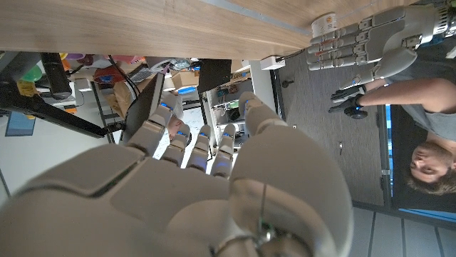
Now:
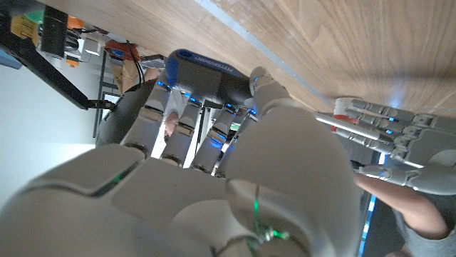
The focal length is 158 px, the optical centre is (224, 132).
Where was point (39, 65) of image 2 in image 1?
[53, 112]
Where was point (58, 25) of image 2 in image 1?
[56, 67]
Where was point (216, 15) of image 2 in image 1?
out of view
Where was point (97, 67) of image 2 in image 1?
[93, 105]
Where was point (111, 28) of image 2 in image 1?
[97, 49]
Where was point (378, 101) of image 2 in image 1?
[350, 7]
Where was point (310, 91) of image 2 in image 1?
[285, 29]
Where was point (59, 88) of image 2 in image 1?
[75, 127]
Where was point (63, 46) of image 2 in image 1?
[66, 83]
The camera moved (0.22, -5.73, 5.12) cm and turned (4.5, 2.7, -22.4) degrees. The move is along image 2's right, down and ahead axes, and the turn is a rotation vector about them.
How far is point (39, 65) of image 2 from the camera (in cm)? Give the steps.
Match in image 1: (53, 112)
Lens distortion: small, but non-square pixels can throw off triangulation
Estimated depth ≈ 46.3 cm
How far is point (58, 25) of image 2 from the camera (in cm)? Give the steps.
Match in image 1: (56, 67)
Lens distortion: small, but non-square pixels can throw off triangulation
Estimated depth ≈ 32.5 cm
